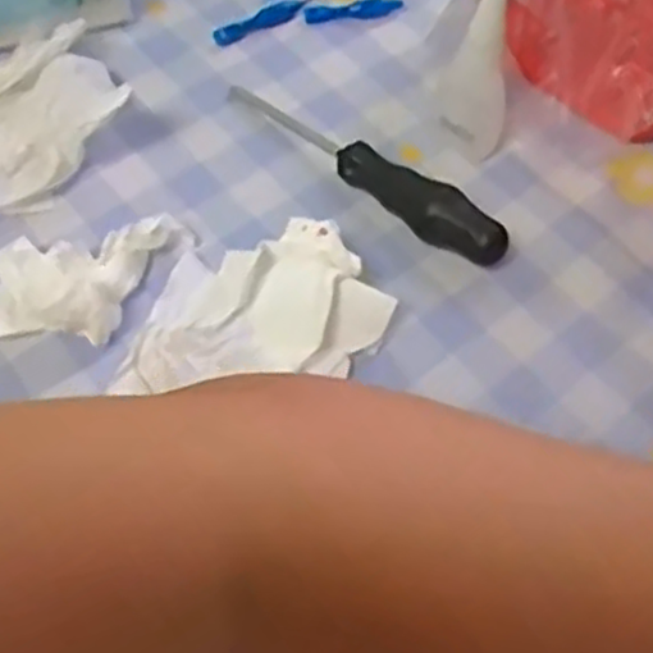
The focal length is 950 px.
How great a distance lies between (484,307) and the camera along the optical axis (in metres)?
0.405

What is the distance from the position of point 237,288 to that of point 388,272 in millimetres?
70

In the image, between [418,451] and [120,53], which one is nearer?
[418,451]

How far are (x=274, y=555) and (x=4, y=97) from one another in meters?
0.329

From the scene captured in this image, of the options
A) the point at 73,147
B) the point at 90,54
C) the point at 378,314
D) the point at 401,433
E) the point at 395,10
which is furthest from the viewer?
the point at 395,10

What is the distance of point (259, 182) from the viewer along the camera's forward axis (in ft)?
1.439

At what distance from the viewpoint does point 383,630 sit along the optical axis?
0.190 m

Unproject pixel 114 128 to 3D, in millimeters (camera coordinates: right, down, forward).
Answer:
(-98, -91, 445)

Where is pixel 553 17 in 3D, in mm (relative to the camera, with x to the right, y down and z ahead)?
(104, -142, 440)

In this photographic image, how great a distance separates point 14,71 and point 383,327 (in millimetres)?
214

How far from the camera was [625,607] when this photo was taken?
199 mm

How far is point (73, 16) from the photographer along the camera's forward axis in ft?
1.547

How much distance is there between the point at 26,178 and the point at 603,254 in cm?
25.7

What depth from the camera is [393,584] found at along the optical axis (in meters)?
0.187

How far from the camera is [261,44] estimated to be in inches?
19.27

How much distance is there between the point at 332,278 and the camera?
38.0 centimetres

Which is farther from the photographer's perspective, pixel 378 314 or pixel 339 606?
pixel 378 314

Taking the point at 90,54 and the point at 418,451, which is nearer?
the point at 418,451

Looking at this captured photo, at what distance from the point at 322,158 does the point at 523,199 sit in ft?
0.310

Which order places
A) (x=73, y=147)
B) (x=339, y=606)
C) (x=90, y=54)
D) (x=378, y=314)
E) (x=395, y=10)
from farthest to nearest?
(x=395, y=10) > (x=90, y=54) > (x=73, y=147) > (x=378, y=314) > (x=339, y=606)

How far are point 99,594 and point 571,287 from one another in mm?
291

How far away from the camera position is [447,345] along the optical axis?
39.4 centimetres

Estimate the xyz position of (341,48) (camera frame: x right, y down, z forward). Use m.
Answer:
(0.008, -0.143, 0.494)
